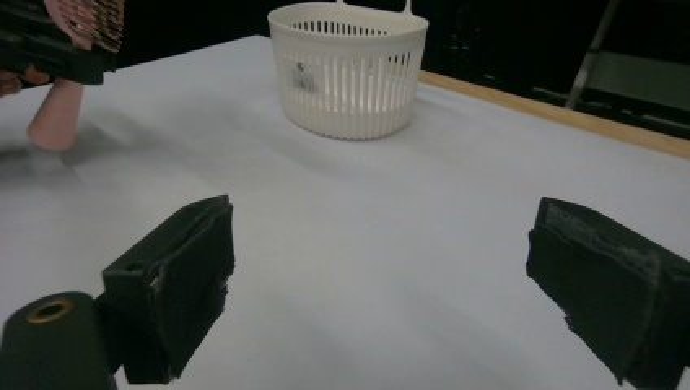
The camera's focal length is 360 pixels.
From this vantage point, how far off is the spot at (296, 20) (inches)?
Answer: The estimated depth of the spot at (296, 20) from the camera is 15.4 inches.
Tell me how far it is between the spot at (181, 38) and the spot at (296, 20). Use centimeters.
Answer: The real-world distance between the spot at (181, 38) and the spot at (296, 20) is approximately 102.7 centimeters.
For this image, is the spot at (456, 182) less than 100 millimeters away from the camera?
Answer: Nope
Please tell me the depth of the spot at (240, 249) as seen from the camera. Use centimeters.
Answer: The z-distance from the camera to the spot at (240, 249) is 23.9 centimeters.
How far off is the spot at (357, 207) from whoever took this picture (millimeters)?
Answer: The distance from the camera to the spot at (357, 207) is 273 millimeters.
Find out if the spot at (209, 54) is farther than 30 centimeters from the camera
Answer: Yep
